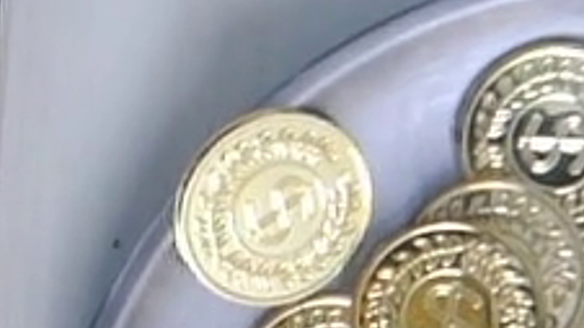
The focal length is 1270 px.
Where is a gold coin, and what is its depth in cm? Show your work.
Pixel: (445, 311)
Endpoints: (355, 318), (538, 318)
Span in pixels = 538 - 355 = 183 px
Real span ≈ 3.2 cm
Distance from the camera = focal length · real span / span in pixels = 1270 · 3.2 / 183 = 22.2 cm
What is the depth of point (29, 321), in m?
0.22
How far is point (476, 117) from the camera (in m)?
0.23
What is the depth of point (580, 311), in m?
0.23
